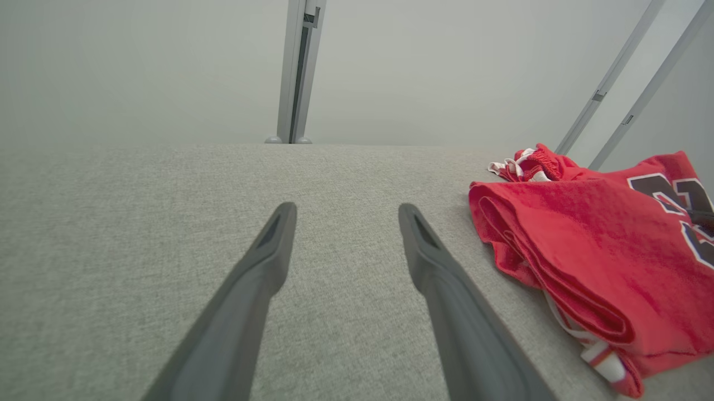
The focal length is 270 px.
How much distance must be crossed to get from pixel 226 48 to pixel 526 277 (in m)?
0.554

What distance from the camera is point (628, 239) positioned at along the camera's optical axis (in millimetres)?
210

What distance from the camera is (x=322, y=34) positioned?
20.95 inches

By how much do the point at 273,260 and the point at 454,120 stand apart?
81.9 cm

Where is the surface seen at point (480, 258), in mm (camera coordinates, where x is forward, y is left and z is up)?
(207, -95, -51)

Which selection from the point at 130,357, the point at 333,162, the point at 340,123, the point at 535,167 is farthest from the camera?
the point at 340,123

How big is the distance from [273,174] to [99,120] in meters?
0.444

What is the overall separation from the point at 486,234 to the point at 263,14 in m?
0.506

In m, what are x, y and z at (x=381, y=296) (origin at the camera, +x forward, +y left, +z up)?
(0.159, -0.015, -0.061)

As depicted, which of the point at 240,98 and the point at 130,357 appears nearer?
the point at 130,357

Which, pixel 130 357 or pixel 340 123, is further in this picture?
pixel 340 123

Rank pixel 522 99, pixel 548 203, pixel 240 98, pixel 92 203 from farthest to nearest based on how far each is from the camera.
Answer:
pixel 522 99
pixel 240 98
pixel 548 203
pixel 92 203

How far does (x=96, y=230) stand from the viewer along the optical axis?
0.503 ft

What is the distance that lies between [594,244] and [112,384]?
31.4cm

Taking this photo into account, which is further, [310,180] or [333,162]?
[333,162]

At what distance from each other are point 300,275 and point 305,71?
0.508 metres

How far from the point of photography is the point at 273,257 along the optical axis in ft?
0.257

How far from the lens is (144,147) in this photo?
25.0 cm

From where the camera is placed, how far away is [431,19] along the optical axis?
0.596 meters

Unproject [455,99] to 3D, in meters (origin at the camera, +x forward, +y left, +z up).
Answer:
(0.754, -0.275, 0.259)

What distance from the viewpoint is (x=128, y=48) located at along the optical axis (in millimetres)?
419

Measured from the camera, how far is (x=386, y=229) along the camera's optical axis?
211 mm

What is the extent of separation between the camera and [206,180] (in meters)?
0.219
